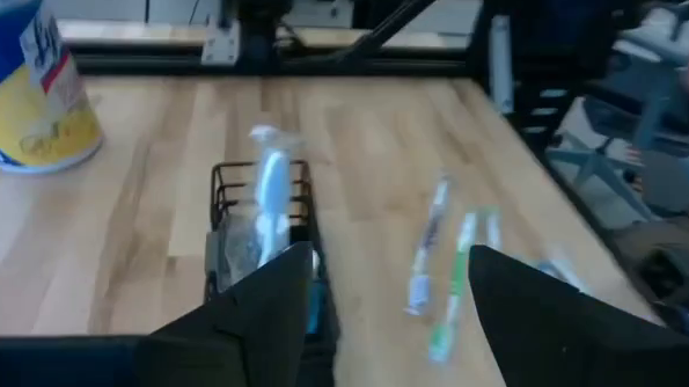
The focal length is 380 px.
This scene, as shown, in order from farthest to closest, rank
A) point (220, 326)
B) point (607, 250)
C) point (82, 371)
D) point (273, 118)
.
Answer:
point (273, 118) → point (607, 250) → point (220, 326) → point (82, 371)

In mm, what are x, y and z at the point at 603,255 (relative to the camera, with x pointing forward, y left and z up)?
(473, -339, -81)

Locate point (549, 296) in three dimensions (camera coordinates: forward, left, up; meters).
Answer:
(0.071, -0.040, -0.020)

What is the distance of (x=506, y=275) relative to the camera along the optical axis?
83 millimetres

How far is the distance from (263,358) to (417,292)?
1.211 ft

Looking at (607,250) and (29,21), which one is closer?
(29,21)

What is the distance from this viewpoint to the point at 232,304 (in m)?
0.070

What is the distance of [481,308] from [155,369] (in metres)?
0.080

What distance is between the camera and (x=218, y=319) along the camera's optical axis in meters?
0.064

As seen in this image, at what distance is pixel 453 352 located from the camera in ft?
1.205

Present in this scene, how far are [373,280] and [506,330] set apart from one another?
34.9 centimetres

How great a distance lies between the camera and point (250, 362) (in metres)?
0.063

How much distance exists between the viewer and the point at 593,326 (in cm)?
5.9

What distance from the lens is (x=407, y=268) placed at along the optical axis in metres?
0.442

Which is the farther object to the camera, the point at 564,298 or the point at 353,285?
the point at 353,285

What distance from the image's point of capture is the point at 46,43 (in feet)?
1.228

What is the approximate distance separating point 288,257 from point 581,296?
0.213ft
